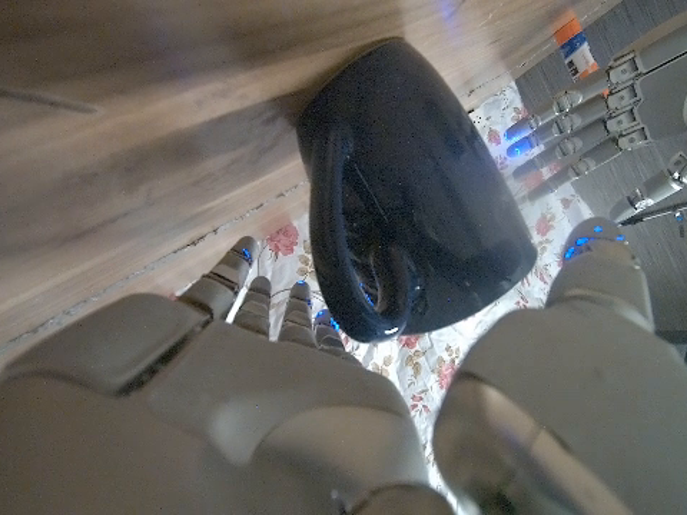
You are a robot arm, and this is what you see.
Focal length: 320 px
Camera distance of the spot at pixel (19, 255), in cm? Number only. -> 10.2
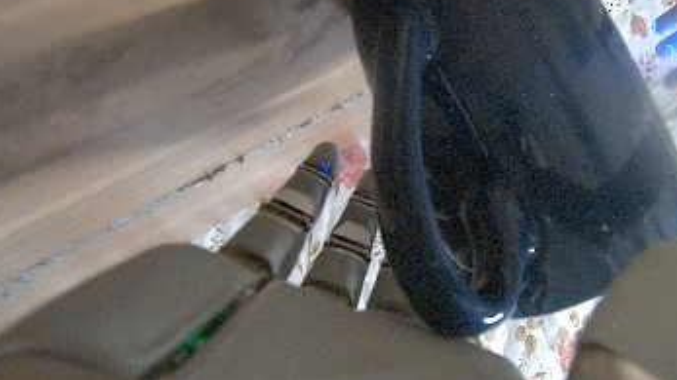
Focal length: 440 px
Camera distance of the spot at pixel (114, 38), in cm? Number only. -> 9.4
